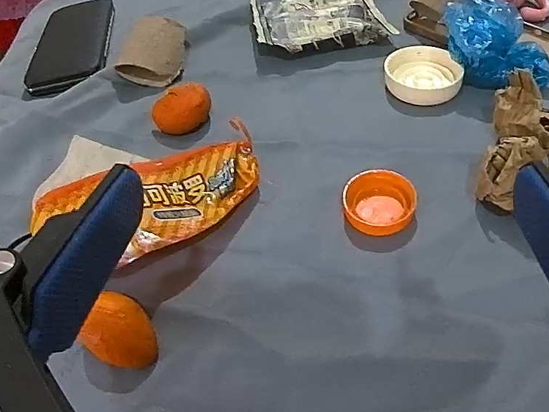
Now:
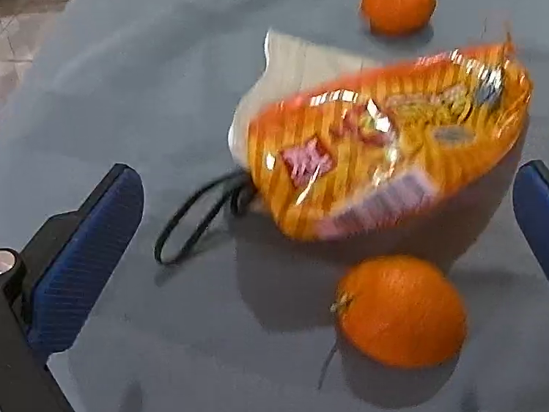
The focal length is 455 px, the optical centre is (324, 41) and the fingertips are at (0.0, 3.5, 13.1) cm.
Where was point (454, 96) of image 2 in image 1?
[192, 184]
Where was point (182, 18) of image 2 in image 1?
[30, 123]
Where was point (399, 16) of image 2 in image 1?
[174, 120]
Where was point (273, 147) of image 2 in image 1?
[44, 217]
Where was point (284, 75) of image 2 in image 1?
[71, 170]
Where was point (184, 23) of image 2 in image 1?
[30, 127]
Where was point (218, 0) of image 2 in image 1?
[56, 108]
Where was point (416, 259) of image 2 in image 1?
[122, 293]
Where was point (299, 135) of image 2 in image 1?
[63, 211]
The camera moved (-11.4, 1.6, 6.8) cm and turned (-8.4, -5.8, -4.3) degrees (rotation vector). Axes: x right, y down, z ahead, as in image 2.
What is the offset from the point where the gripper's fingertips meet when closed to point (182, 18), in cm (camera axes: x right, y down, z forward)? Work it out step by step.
Same point in image 1: (30, 123)
Lens distortion: too large to triangulate
Depth ≈ 24.7 cm
Right of the camera ≈ -8.0 cm
Down from the camera ≈ -1.3 cm
From the fingertips = (right, down, depth) − fingertips = (-8.0, -1.3, 24.7) − (0.0, 3.5, 13.1) = (-8.0, -4.8, 11.6) cm
If I closed now, would that point be between the fingertips? no
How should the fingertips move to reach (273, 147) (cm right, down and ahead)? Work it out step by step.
Same point in image 1: (44, 217)
Lens distortion: too large to triangulate
Depth ≈ 14.8 cm
Right of the camera = (x − centre x) × depth / focal length = (273 − 324) × 14.8 / 455 = -1.7 cm
Down from the camera = (y − centre y) × depth / focal length = (147 − 41) × 14.8 / 455 = 3.4 cm
From the fingertips = (right, down, depth) − fingertips = (-1.7, 3.4, 14.8) − (0.0, 3.5, 13.1) = (-1.7, -0.1, 1.7) cm
If I closed now, would that point be between the fingertips? no
